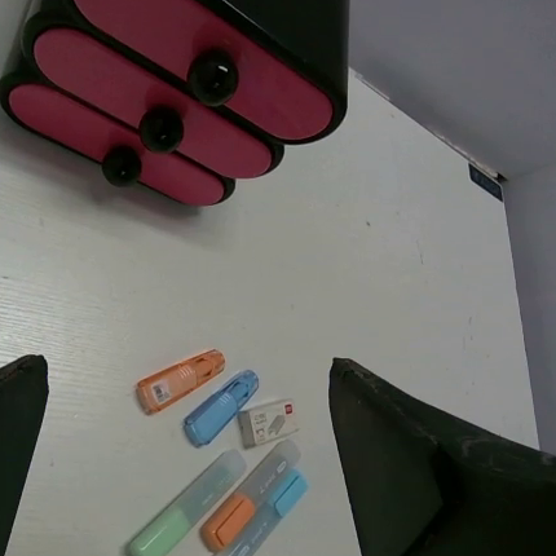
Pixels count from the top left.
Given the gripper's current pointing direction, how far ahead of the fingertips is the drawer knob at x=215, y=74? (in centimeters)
20.6 centimeters
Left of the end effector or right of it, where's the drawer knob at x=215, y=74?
right
